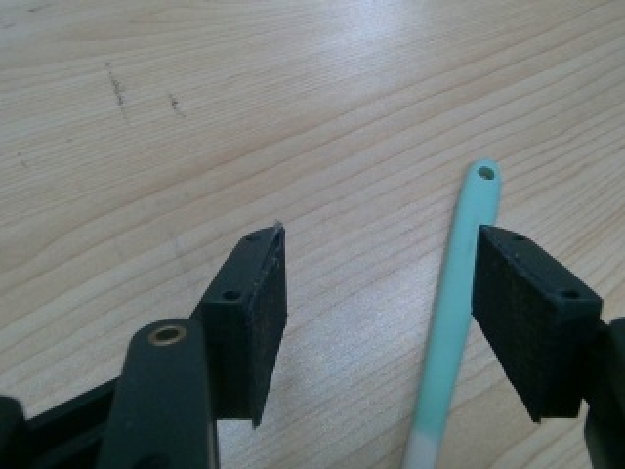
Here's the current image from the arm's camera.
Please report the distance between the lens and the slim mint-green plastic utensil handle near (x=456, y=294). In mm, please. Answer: 147 mm
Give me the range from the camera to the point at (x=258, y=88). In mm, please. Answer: 199 mm
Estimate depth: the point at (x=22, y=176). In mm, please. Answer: 176 mm
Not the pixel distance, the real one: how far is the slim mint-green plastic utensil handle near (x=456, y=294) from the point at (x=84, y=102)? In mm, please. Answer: 178 mm
